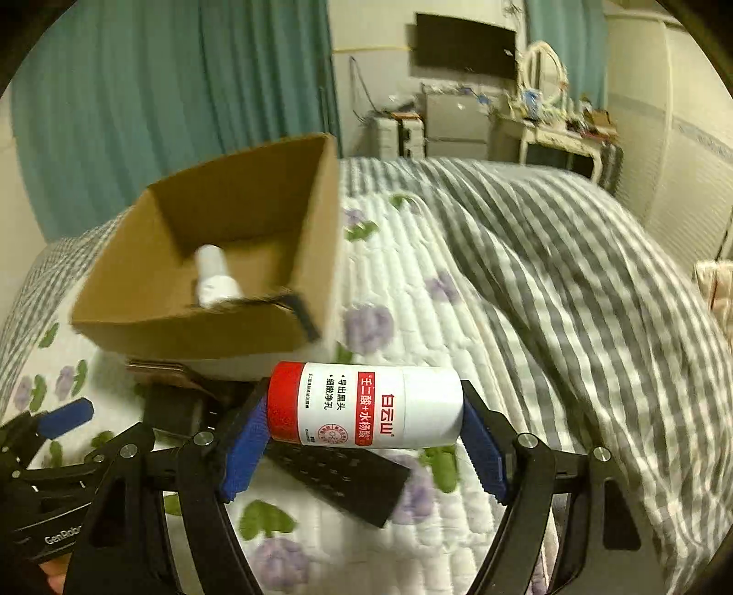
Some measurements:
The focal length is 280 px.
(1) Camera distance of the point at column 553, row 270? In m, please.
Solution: 0.20 metres
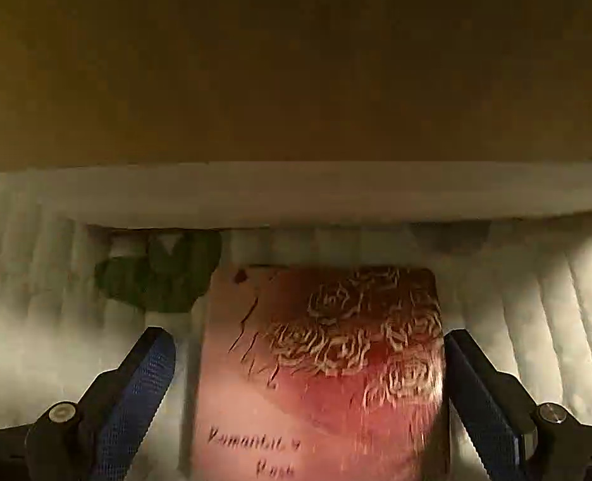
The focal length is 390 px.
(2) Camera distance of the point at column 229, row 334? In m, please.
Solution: 0.11 metres
